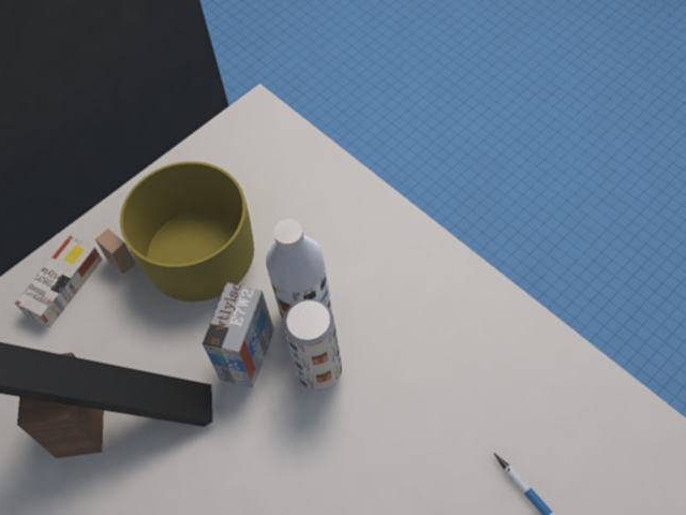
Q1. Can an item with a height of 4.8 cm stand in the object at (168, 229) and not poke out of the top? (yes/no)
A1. Yes

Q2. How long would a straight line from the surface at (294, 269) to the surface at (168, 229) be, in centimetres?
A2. 27.7

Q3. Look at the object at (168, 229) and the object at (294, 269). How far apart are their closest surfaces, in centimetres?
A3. 5.9

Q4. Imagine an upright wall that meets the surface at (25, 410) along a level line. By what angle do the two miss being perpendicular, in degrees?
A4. 0

